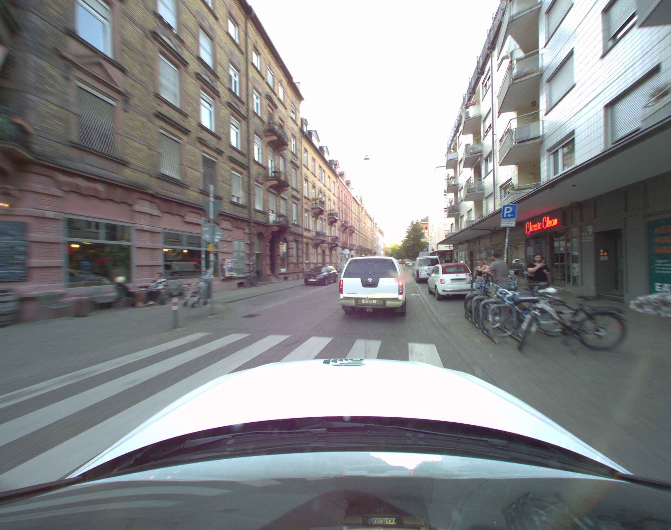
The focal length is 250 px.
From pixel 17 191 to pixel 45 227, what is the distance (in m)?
1.02

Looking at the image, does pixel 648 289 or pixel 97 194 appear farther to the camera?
pixel 97 194

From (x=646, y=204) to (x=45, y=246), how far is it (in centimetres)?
1654

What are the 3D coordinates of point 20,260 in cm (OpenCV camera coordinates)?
(-873, -7, 686)

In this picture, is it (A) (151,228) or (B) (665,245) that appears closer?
(B) (665,245)

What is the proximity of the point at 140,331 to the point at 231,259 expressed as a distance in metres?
8.92

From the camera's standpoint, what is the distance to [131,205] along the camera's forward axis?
377 inches

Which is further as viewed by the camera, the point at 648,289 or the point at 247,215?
the point at 247,215

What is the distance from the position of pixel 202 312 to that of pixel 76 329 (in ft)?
9.68

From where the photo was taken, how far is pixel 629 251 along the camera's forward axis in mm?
7152

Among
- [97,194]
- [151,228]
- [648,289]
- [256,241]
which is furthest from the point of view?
[256,241]

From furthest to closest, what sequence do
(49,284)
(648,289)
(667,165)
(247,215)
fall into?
(247,215), (49,284), (648,289), (667,165)

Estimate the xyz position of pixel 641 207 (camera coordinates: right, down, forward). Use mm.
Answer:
(8055, -1467, 6707)

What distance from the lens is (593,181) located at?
22.9 feet

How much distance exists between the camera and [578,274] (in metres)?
9.31

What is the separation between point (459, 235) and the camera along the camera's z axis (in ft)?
72.5

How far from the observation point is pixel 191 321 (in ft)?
23.6

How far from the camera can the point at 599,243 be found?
8400 mm

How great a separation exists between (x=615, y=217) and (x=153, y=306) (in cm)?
1546

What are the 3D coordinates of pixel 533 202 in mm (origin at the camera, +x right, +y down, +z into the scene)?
(7377, -2289, 9588)

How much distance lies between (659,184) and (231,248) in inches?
677

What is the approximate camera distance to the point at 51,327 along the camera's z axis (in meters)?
6.31

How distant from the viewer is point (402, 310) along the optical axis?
22.9ft
